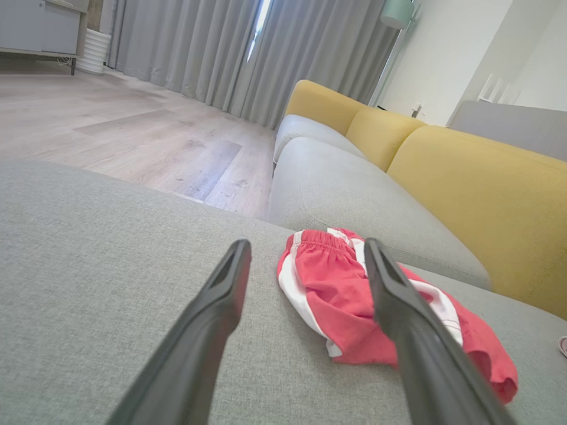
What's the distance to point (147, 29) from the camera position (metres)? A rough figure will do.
Close to 3.21 m.
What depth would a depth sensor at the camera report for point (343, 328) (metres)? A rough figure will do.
I'd estimate 0.21 m.
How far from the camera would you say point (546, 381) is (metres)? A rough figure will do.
Approximately 0.28 m.
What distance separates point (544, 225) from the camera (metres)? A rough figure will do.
Roughly 0.66 m from the viewpoint.
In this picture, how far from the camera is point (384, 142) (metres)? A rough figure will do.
It's roughly 1.79 m from the lens.
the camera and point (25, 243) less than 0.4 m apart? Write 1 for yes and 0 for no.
1
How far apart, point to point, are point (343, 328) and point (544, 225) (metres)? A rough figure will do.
Estimated: 0.76 m.
